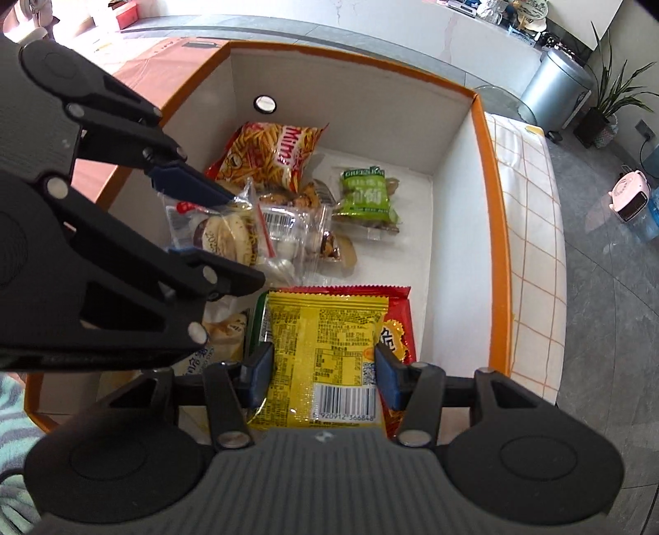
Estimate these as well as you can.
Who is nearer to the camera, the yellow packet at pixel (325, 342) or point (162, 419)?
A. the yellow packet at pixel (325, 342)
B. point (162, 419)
B.
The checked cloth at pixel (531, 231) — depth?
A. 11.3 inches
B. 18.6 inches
A.
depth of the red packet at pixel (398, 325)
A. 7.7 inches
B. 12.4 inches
A.
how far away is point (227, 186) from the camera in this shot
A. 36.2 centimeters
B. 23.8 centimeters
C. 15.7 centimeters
B.
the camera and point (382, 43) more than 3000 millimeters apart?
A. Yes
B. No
B.
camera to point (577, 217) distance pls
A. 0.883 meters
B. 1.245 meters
A.
